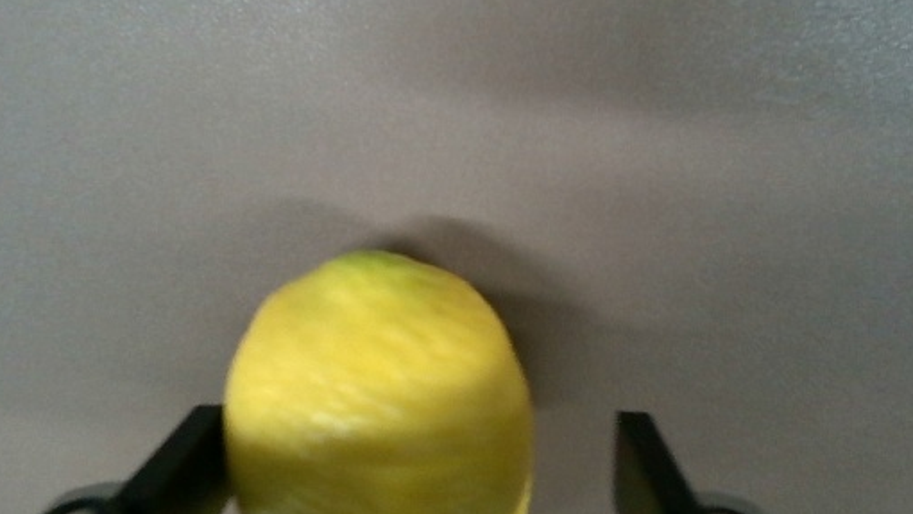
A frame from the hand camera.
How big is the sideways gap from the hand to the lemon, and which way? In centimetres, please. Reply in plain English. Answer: Approximately 0.5 cm left.
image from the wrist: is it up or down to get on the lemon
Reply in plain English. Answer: Nudge it up.
